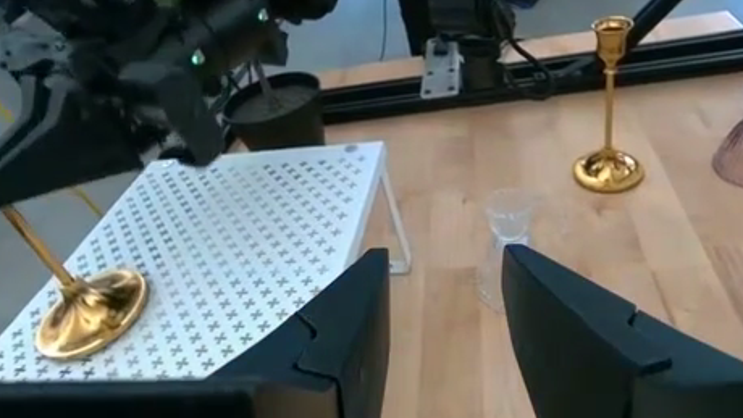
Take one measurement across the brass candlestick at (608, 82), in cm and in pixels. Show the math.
Physical size ≈ 16.6 cm
Endpoints: (608, 16), (608, 192)
Size in pixels = 192 - 16 = 176 px
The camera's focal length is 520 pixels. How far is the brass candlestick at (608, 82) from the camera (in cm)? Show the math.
Depth = focal length × physical size / size in pixels = 520 × 16.6 / 176 = 49.0 cm
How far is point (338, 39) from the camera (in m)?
3.16
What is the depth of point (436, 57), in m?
0.78
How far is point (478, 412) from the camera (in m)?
0.36
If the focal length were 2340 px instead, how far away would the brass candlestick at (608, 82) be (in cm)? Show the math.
Depth = focal length × physical size / size in pixels = 2340 × 16.6 / 176 = 220.7 cm
